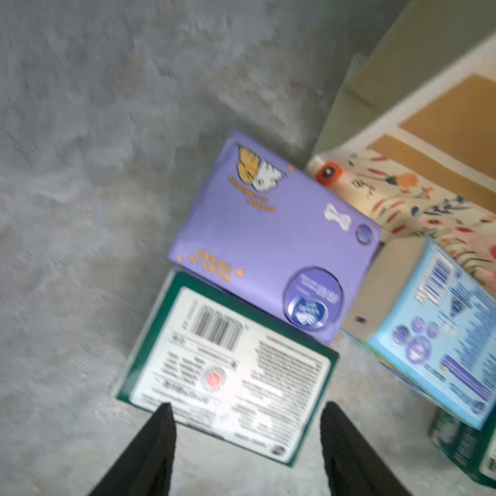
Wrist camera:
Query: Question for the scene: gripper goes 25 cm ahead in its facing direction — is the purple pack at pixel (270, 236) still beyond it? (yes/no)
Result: no
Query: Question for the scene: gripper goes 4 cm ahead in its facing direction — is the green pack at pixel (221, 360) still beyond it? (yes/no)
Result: yes
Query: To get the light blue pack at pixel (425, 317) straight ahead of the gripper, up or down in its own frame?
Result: The gripper should go down.
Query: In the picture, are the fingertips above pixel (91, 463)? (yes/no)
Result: Yes.
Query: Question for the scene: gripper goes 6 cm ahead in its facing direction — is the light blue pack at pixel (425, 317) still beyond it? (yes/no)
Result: yes
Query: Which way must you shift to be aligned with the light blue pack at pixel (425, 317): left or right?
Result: That's right.
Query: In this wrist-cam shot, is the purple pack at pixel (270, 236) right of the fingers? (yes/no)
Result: yes
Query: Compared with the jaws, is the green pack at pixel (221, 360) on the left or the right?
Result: Confirmed: left.
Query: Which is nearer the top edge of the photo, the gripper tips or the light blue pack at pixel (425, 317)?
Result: The light blue pack at pixel (425, 317) is nearer the top of the photo than the gripper tips.
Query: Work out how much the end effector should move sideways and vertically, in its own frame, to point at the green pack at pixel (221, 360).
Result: Move 1.8 cm left and 6.0 cm down.
